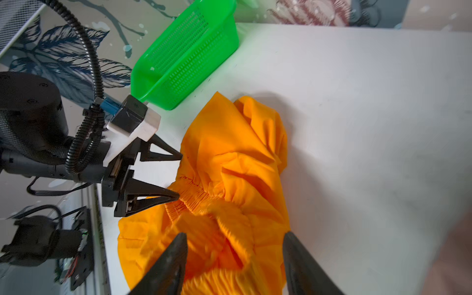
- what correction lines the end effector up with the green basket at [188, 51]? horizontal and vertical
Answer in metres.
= 0.111 left, 0.097 up
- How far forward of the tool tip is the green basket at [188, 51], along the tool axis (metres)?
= 0.408
